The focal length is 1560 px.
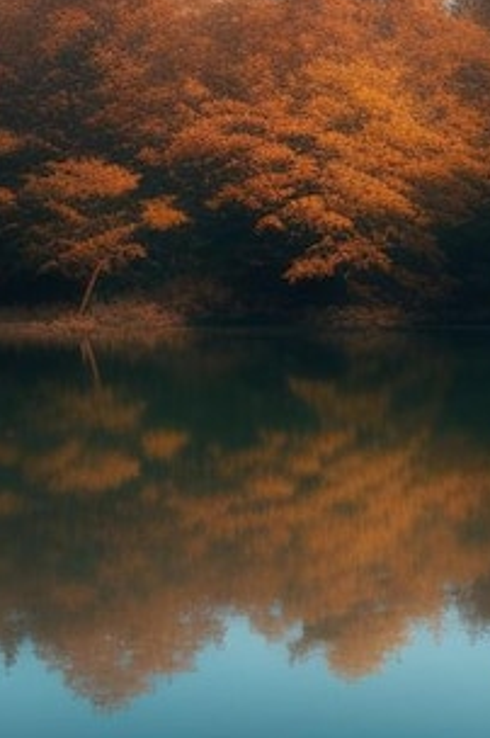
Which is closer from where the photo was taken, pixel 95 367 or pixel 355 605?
pixel 355 605

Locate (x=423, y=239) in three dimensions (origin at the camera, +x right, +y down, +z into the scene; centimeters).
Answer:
(397, -289, 3461)

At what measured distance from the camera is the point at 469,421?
17471mm

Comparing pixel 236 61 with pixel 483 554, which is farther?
pixel 236 61

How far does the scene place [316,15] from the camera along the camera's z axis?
3633 centimetres

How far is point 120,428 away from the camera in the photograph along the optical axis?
56.2 feet

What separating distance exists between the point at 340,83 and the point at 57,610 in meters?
27.1

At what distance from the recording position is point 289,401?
792 inches

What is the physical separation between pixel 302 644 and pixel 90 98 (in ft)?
102

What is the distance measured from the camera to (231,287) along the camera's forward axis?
38595 mm

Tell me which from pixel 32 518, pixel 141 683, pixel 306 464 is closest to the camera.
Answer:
pixel 141 683

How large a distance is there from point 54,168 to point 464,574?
28222 millimetres

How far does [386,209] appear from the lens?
34.0 metres

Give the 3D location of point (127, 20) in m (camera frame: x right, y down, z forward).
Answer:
(-2.79, -8.28, 37.29)

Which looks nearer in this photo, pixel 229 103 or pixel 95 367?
pixel 95 367

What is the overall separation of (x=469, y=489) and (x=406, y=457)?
6.74 ft

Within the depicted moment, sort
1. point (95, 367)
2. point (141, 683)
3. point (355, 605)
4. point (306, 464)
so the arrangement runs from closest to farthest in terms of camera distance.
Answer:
1. point (141, 683)
2. point (355, 605)
3. point (306, 464)
4. point (95, 367)

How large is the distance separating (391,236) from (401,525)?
24884 millimetres

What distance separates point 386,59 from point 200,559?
27.9 metres

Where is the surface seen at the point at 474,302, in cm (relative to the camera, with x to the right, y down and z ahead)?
(558, -162, 3778)

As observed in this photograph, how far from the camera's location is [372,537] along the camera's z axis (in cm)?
1069

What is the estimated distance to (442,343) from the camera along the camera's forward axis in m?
31.3

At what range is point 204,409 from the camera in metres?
19.1
